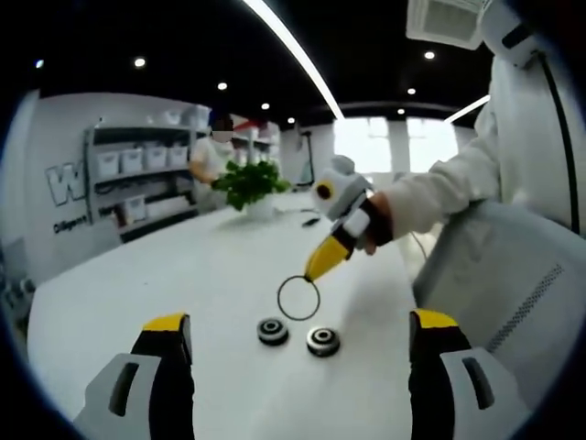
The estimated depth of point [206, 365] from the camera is 18 centimetres.
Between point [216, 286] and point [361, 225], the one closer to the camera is point [361, 225].
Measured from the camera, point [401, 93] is 333 centimetres away.
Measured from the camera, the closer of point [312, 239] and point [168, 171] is point [312, 239].
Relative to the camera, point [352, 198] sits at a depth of 26 centimetres.
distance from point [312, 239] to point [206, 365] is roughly 49 centimetres
